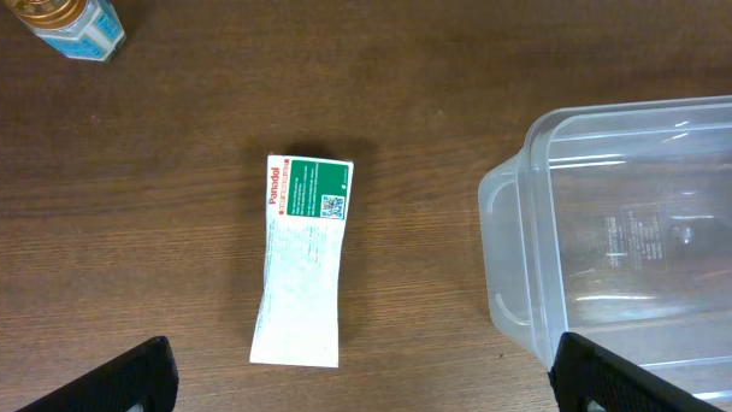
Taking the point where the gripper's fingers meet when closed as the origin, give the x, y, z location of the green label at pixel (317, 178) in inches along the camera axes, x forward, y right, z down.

(5.4, -1.2, -2.2)

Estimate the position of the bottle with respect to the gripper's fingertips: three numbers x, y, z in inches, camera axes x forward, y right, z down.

(4.8, -6.4, -5.6)

